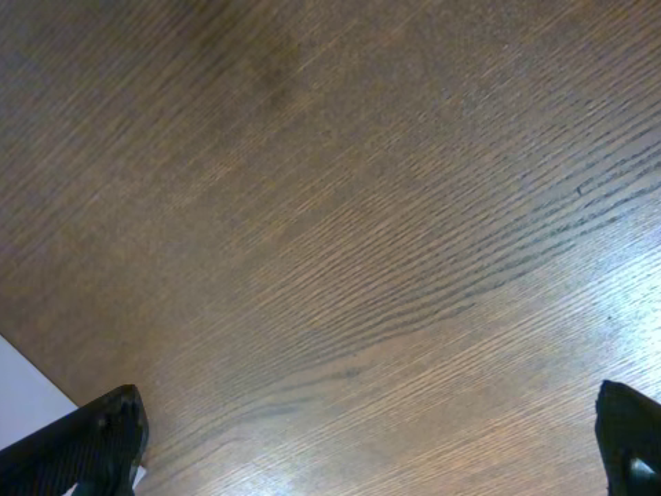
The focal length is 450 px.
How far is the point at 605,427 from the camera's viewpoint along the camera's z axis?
8.8cm

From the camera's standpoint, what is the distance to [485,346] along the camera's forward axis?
0.242m

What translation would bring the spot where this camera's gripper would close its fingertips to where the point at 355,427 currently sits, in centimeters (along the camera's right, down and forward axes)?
(1.0, 7.7, 18.1)

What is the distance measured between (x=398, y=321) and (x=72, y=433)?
0.189 meters

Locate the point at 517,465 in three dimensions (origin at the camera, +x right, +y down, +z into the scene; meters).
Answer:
(0.114, 0.132, 0.263)

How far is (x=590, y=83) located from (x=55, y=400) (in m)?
0.363

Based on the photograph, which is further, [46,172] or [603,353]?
[46,172]

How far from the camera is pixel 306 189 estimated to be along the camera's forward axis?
0.765 ft

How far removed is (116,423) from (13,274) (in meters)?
0.252

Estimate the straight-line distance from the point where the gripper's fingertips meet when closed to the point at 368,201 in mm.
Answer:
147

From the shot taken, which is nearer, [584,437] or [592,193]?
[592,193]

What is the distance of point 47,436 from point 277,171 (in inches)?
6.87

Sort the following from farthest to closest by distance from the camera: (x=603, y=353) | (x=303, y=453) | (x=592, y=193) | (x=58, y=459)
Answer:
1. (x=303, y=453)
2. (x=603, y=353)
3. (x=592, y=193)
4. (x=58, y=459)

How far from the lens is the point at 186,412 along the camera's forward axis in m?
0.296

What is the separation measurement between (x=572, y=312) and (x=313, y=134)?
0.535 ft

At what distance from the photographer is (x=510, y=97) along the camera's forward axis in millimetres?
201

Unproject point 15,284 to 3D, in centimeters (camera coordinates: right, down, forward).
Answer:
(-19.5, 2.3, 28.8)

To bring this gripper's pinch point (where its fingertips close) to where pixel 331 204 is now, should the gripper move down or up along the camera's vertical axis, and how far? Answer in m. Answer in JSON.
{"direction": "up", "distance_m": 0.057}

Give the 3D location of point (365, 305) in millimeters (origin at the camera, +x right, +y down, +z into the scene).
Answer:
(20, 32, 248)

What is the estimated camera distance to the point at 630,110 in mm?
193

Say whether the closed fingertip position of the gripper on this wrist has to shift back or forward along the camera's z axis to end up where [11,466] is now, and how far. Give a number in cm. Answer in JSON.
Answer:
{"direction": "back", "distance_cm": 2.9}

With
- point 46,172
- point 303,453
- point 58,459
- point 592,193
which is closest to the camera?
point 58,459

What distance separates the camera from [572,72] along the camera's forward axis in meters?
0.192

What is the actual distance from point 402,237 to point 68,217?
0.629 feet

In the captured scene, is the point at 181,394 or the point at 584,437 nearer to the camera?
the point at 584,437

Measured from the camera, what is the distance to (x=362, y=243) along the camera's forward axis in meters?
0.237

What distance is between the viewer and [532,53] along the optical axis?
0.634ft
